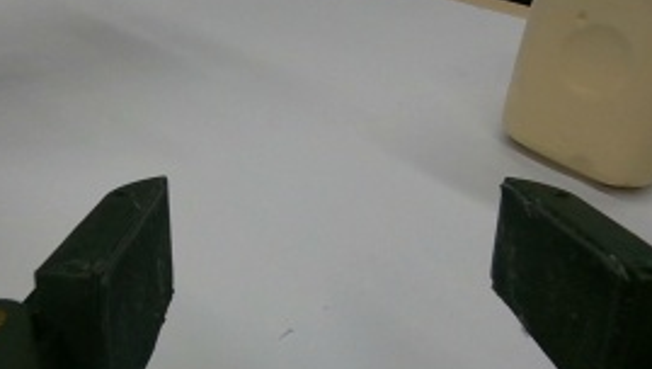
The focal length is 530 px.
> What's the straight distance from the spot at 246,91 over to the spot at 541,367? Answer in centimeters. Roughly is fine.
23 centimeters
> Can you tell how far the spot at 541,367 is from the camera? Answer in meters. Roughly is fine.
0.19 meters
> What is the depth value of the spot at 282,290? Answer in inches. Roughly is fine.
8 inches
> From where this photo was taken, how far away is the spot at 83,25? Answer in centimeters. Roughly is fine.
41 centimeters
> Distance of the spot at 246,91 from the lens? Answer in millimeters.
335 millimeters
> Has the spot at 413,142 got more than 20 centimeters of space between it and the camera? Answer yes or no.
yes
